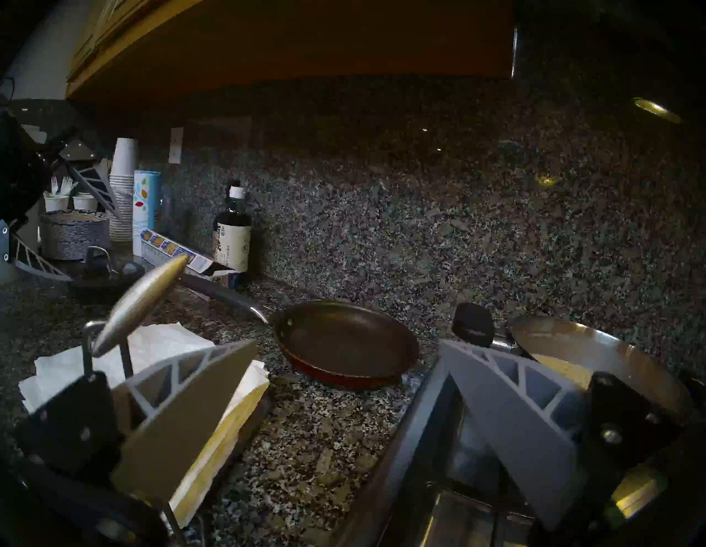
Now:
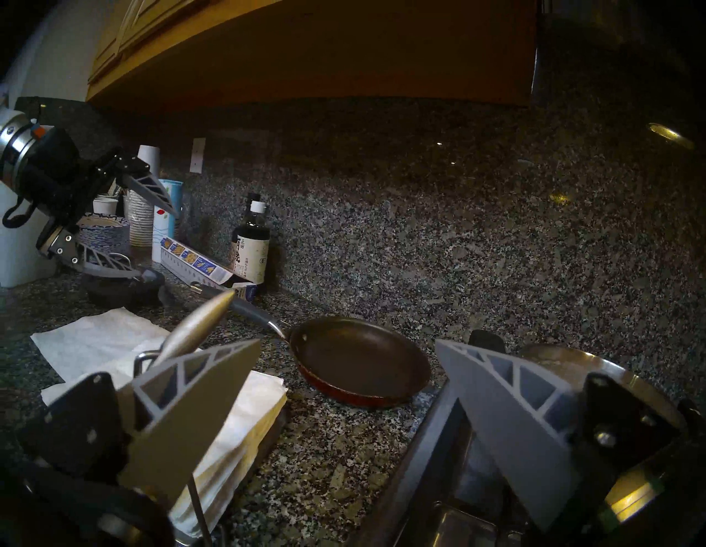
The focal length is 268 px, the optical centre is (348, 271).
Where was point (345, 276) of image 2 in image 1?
[330, 260]
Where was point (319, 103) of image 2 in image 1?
[296, 83]
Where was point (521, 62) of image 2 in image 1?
[499, 30]
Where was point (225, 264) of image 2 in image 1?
[208, 254]
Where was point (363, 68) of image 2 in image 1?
[339, 43]
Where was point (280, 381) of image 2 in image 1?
[261, 364]
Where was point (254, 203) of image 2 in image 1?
[233, 188]
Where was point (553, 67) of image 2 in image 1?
[533, 38]
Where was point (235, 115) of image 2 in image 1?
[212, 101]
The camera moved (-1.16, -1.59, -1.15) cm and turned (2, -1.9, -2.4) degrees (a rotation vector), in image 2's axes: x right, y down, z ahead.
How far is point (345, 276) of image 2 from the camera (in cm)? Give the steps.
Match in image 1: (330, 260)
Lens distortion: small
Corrected for the turn = (330, 260) rotated by (-2, 1.9, 2.4) degrees = (339, 269)
Disparity in y = 269 - 276 = -7 px, too small to triangulate
Estimated depth ≈ 57.1 cm
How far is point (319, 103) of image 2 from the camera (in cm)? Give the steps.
Match in image 1: (296, 83)
Lens distortion: too large to triangulate
Estimated depth ≈ 56.1 cm
